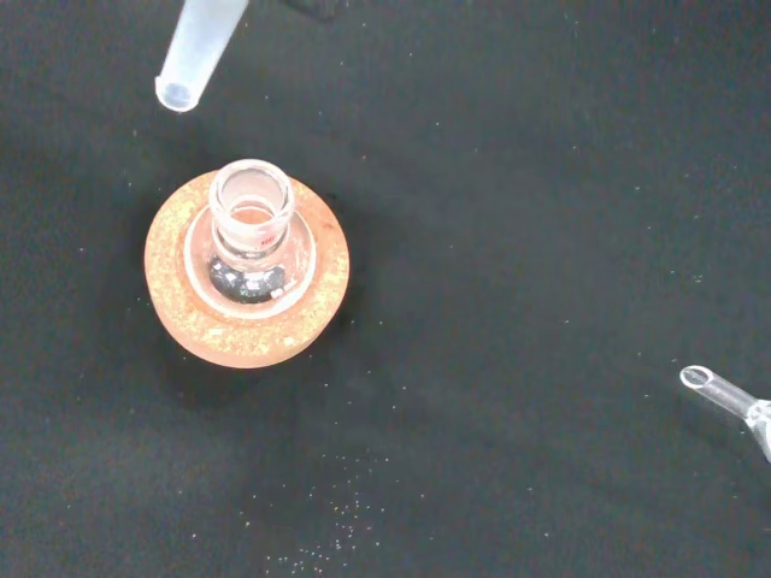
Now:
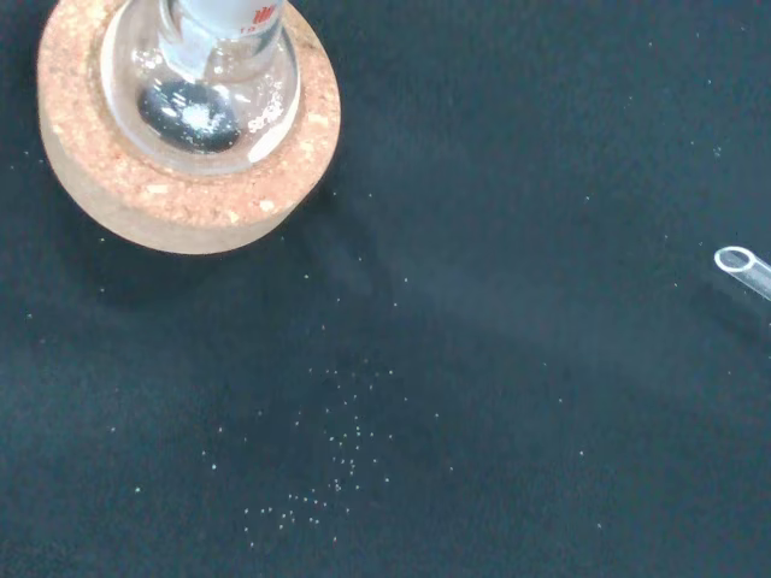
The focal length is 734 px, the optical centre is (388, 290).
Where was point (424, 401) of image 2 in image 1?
[412, 484]
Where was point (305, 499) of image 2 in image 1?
[312, 553]
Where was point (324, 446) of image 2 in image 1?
[330, 513]
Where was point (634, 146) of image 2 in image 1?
[614, 277]
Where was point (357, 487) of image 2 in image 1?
[353, 547]
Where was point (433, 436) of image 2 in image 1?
[417, 512]
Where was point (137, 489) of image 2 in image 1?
[194, 535]
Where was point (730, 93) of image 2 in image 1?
[715, 227]
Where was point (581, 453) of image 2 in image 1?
[546, 534]
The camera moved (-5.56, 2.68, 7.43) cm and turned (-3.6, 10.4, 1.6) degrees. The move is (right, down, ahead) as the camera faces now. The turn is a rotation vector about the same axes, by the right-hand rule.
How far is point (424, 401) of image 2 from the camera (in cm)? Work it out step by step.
Same point in image 1: (412, 484)
Lens distortion: small
With the camera's turn undone = (412, 484) rotated by (3.6, -10.4, -1.6) degrees = (283, 438)
Parallax in x = 283 - 424 = -141 px
Pixels from centre = 283 - 388 = -105 px
Depth = (focal length · move right - pixels from centre · move ahead) / parallax = (734 · (-5.56) - (-105) · 7.43) / (-141) = (-4081.04 - (-780.15)) / (-141) = -3300.89 / (-141) = 23.4 cm
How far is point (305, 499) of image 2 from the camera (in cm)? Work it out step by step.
Same point in image 1: (312, 553)
Lens distortion: small
With the camera's turn undone = (312, 553) rotated by (3.6, -10.4, -1.6) degrees = (183, 514)
Parallax in x = 183 - 305 = -122 px
Pixels from centre = 183 - 388 = -205 px
Depth = (focal length · move right - pixels from centre · move ahead) / parallax = (734 · (-5.56) - (-205) · 7.43) / (-122) = (-4081.04 - (-1523.15)) / (-122) = -2557.89 / (-122) = 21.0 cm
